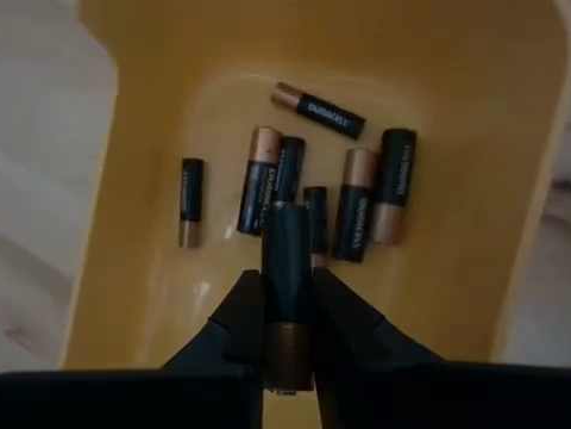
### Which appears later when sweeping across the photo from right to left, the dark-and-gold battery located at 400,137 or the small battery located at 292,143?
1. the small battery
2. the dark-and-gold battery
1. the small battery

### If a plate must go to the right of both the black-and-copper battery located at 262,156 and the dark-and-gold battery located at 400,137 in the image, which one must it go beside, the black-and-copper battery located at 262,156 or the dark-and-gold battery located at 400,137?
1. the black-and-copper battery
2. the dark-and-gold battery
2. the dark-and-gold battery

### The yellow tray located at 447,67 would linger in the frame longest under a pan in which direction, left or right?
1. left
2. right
2. right

